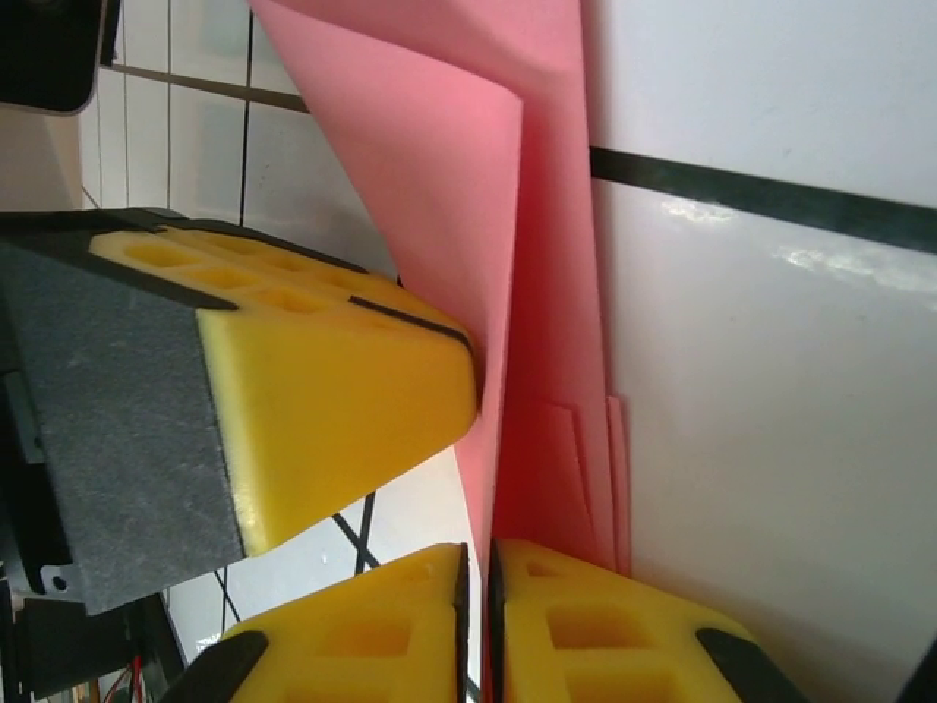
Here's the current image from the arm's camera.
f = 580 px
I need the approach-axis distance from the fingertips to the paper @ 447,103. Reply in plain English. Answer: 0.028 m or so.
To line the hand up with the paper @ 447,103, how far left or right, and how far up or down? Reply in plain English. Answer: About 0.005 m to the left and 0.068 m up.
